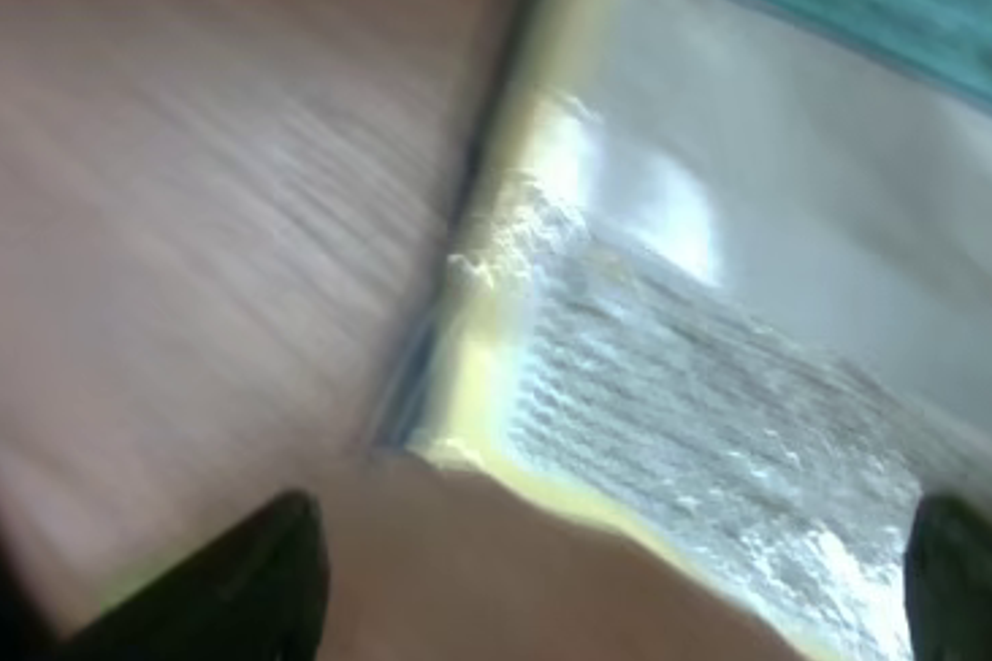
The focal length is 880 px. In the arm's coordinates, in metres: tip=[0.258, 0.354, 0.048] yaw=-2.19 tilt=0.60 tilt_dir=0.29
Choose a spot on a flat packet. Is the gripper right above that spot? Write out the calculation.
Flat packet: at (977, 250)
Going straight down, the gripper lands at: (782, 406)
Error right in the picture ≈ 0.030 m
Error up in the picture ≈ 0.027 m
Picture right, in the arm's axes = (cos(yaw), sin(yaw)) = (cos(-2.19), sin(-2.19)) = (-0.580, -0.814)
Picture up, in the arm's axes = (-sin(yaw), cos(yaw)) = (0.814, -0.580)
Move = error right × picture right + error up × picture up = 0.030 × (-0.580, -0.814) + 0.027 × (0.814, -0.580) = (0.005, -0.040) m
Goal = tip + move = (0.258, 0.354) + (0.005, -0.040) = (0.263, 0.314) m
Length of the move = √(0.005² + (-0.040)²) = 0.040 m
Lined up (within 0.02 m)? 0.040 ≥ 0.02, so no
